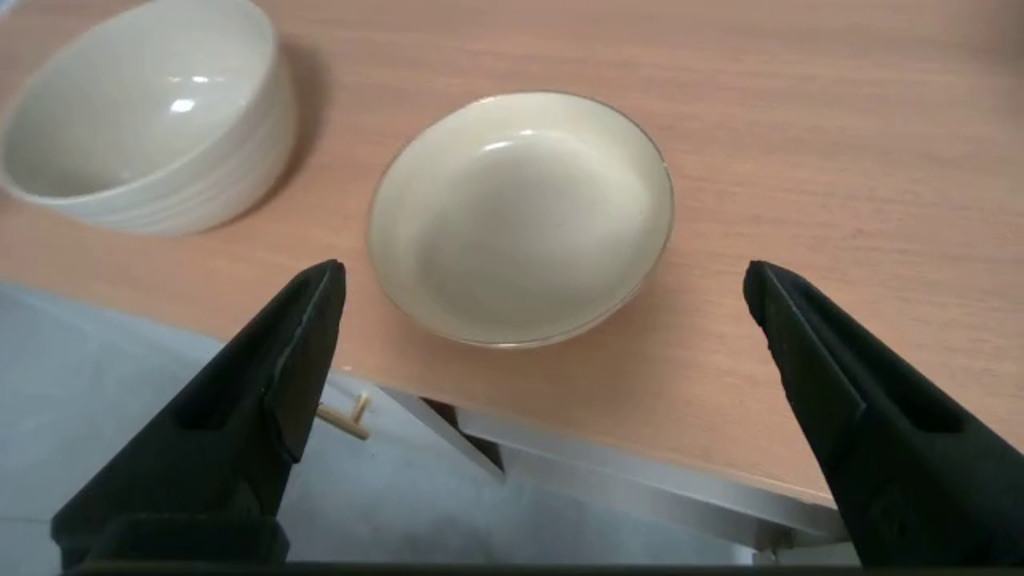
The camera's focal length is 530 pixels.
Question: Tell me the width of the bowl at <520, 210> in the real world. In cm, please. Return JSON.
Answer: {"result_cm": 14.2}

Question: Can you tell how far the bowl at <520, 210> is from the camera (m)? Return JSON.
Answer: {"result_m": 0.260}

